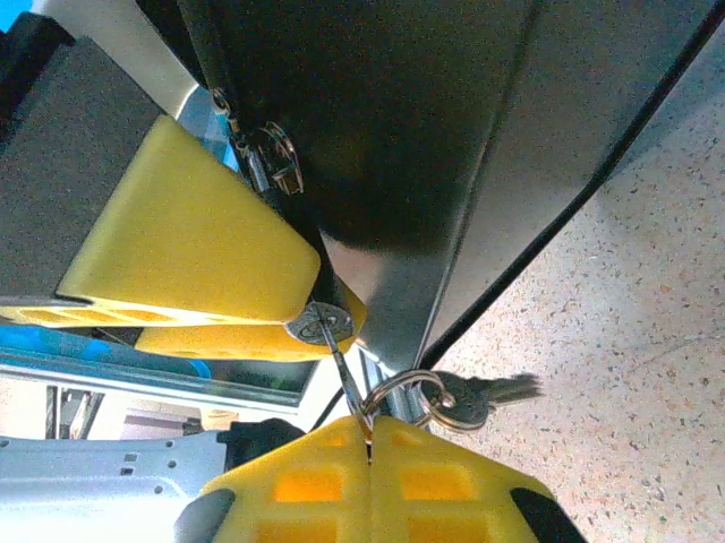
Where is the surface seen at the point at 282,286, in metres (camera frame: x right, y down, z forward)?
(-0.014, 0.002, 0.077)

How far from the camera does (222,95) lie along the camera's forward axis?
104 millimetres

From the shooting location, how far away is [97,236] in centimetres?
6.8

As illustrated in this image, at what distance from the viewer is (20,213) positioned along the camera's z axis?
7.3 centimetres

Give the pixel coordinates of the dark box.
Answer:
(431, 136)

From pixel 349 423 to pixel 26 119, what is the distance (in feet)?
0.267

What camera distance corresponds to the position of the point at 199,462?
32.7 cm

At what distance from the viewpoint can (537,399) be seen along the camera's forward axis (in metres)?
0.265

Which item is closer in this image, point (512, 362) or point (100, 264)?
point (100, 264)

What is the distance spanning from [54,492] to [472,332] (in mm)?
311

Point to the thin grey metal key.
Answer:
(347, 379)

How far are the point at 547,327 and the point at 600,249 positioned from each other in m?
0.056

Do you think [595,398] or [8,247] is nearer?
[8,247]

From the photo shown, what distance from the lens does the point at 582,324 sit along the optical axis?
24.7 cm

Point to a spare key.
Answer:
(479,399)

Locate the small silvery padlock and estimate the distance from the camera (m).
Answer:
(320,325), 0.096 m

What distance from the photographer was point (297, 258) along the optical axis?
0.078 metres

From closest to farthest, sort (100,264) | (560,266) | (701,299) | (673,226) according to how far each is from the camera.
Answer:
(100,264), (701,299), (673,226), (560,266)

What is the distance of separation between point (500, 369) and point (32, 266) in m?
0.284

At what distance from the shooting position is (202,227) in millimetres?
72

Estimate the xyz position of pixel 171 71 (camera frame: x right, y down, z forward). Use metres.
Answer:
(-0.060, -0.064, 0.137)
